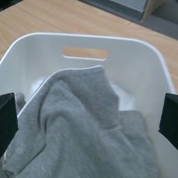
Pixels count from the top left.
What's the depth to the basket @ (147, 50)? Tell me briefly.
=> About 8.8 in.
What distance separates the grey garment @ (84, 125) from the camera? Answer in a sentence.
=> I'd say 5.9 in.
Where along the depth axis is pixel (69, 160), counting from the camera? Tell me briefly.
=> About 5.8 in from the camera.
